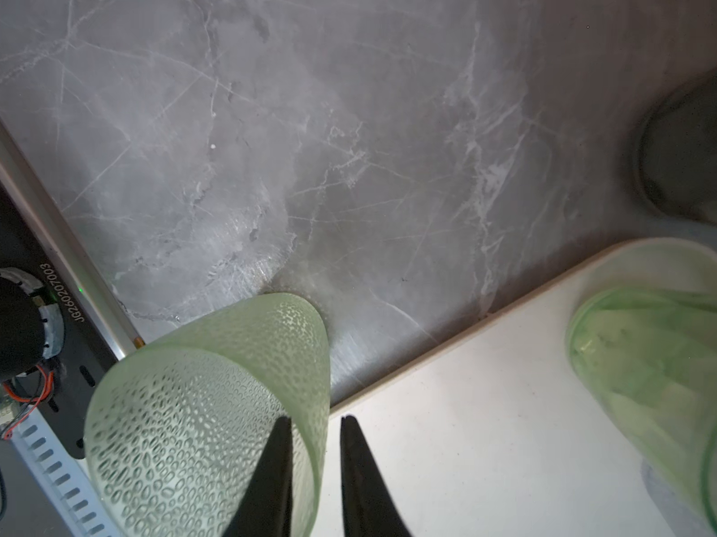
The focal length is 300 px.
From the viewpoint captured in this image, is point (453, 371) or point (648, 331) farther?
point (453, 371)

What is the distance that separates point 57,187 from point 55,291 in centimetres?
6.5

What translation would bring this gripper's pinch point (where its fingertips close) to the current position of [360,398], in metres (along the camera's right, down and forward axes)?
(0.013, 0.023, 0.087)

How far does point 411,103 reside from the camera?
158 mm

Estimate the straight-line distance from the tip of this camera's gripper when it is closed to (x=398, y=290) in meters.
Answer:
0.095

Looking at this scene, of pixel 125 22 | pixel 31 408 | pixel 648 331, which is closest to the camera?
pixel 648 331

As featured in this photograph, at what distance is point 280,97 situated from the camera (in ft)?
0.521

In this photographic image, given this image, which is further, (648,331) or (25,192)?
(25,192)

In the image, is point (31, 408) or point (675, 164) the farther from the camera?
point (31, 408)

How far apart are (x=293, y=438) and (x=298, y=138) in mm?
137

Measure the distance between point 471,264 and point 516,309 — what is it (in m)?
0.030

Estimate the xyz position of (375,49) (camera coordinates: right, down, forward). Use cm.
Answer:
(0.8, -10.5, 15.4)

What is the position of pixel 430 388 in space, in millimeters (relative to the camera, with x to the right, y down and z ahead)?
(40, 64, 182)

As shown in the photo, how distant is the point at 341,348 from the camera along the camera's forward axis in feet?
0.601

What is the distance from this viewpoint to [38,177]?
0.172 meters

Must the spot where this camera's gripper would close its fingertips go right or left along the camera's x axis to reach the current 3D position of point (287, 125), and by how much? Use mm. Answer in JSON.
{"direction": "left", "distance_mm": 27}

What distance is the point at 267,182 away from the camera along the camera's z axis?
0.549 feet

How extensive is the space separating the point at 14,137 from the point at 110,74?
83mm

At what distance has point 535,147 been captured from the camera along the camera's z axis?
0.160 metres

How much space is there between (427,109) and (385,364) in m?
0.133

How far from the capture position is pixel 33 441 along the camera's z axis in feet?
0.680

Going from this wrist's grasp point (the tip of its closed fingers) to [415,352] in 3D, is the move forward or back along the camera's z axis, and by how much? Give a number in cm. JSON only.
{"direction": "forward", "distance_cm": 8.7}

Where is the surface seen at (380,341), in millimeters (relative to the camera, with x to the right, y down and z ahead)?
(11, 40, 181)

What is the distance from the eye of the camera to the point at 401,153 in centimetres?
16.2

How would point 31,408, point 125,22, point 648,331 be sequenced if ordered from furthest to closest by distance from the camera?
point 31,408, point 125,22, point 648,331

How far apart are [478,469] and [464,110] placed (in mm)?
188

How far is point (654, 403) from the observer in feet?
0.368
